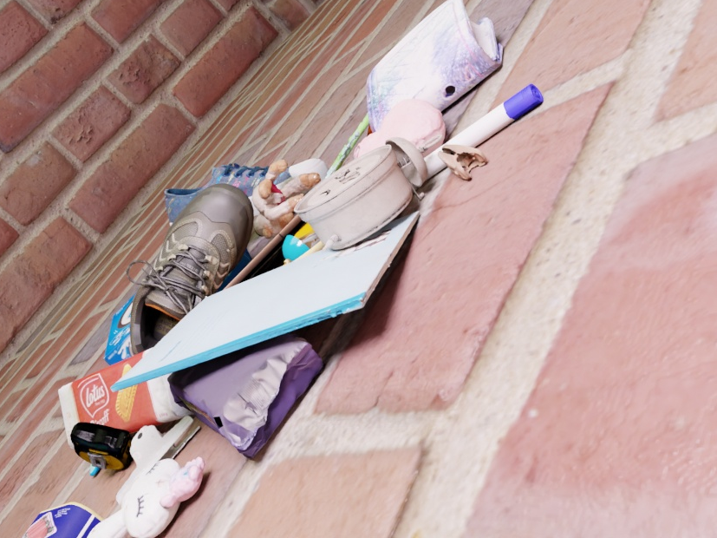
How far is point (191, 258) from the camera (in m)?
0.850
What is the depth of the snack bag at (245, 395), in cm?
67.9
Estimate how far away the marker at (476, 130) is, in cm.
71.9
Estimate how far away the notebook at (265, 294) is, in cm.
68.9
